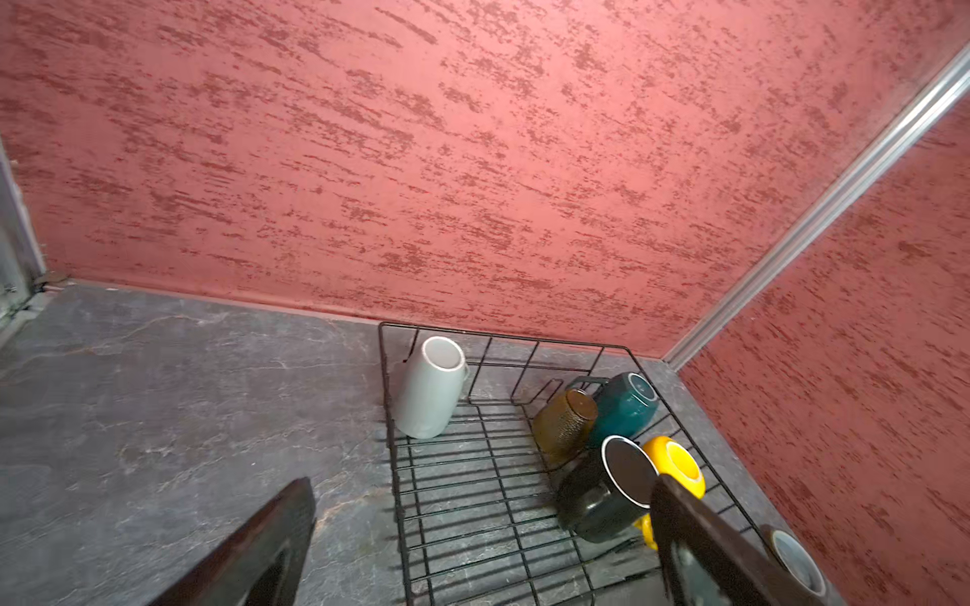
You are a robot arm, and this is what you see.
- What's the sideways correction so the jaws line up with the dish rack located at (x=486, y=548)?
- right 0.009 m
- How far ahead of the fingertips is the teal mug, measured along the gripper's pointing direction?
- 0.312 m
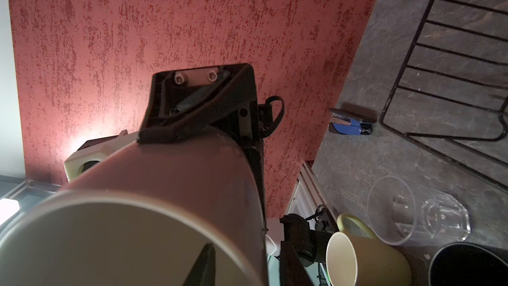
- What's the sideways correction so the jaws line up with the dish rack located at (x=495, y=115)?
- right 0.319 m
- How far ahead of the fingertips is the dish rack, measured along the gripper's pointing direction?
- 0.194 m
